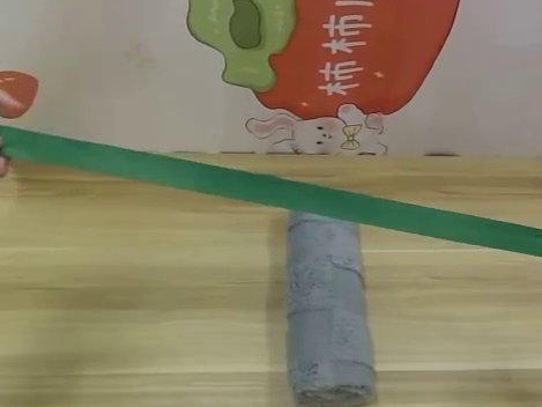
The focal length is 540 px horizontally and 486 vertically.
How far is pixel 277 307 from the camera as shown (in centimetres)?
68.6

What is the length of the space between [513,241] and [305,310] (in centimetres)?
25.8

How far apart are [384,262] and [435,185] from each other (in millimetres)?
177

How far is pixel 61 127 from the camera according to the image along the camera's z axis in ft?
2.482

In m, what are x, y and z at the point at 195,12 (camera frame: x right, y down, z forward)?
(-0.086, -0.244, 0.618)

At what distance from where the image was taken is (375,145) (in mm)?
815

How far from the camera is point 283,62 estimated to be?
68.4cm

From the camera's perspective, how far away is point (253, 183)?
414 millimetres

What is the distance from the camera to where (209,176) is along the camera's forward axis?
413 millimetres

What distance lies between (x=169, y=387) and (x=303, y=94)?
0.429 meters

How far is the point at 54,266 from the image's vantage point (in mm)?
756

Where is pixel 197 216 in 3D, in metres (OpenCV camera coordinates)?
(-0.099, 0.018, 0.781)

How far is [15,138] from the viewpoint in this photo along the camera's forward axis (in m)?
0.421

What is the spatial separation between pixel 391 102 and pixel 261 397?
44.0 centimetres

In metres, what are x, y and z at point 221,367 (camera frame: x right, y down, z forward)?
(-0.053, 0.204, 0.650)

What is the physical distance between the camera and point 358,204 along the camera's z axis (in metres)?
0.414
